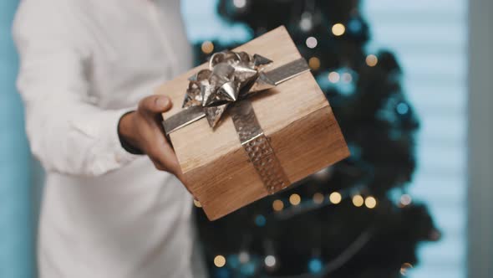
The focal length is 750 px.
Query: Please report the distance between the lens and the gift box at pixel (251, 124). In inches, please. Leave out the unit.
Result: 37.9
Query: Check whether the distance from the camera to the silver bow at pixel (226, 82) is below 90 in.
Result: yes
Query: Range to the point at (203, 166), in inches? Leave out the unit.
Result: 37.5
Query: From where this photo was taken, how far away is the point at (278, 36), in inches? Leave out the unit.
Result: 42.3
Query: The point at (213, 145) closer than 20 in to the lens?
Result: no
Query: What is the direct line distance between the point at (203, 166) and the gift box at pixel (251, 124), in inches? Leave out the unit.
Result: 3.2
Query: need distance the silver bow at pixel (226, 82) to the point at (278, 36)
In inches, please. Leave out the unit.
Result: 6.0
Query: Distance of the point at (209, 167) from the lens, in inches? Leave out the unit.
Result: 37.6
